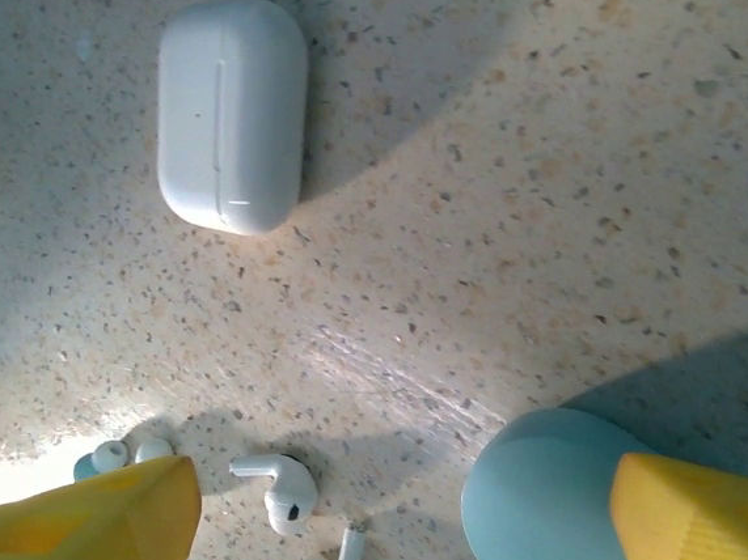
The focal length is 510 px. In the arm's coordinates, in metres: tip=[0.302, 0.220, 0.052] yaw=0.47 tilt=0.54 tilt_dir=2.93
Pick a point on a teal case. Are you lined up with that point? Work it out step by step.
Teal case: at (554, 503)
Going straight down, the gripper lands at: (477, 406)
Gap right in the image ≈ 0.023 m
Gap up in the image ≈ -0.010 m
Image right, in the arm's axes = (cos(yaw), sin(yaw)) = (cos(0.47), sin(0.47)) = (0.892, 0.453)
Image up, in the arm's axes = (-sin(yaw), cos(yaw)) = (-0.453, 0.892)
Move = gap right × image right + gap up × image up = 0.023 × (0.892, 0.453) + (-0.010) × (-0.453, 0.892) = (0.025, 0.001) m
Target = tip + move = (0.302, 0.220) + (0.025, 0.001) = (0.327, 0.221) m
Distance to move = √(0.025² + 0.001²) = 0.025 m
Lined up (within 0.02 m)? 0.025 ≥ 0.02, so no
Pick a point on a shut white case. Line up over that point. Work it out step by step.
Shut white case: at (231, 114)
Going straight down, the gripper lands at: (477, 406)
Gap right in the image ≈ -0.055 m
Gap up in the image ≈ 0.074 m
Image right, in the arm's axes = (cos(yaw), sin(yaw)) = (cos(0.47), sin(0.47)) = (0.892, 0.453)
Image up, in the arm's axes = (-sin(yaw), cos(yaw)) = (-0.453, 0.892)
Move = gap right × image right + gap up × image up = -0.055 × (0.892, 0.453) + 0.074 × (-0.453, 0.892) = (-0.083, 0.041) m
Target = tip + move = (0.302, 0.220) + (-0.083, 0.041) = (0.219, 0.261) m
Distance to move = √((-0.083)² + 0.041²) = 0.093 m
Already lined up (within 0.02 m)? 0.093 ≥ 0.02, so no
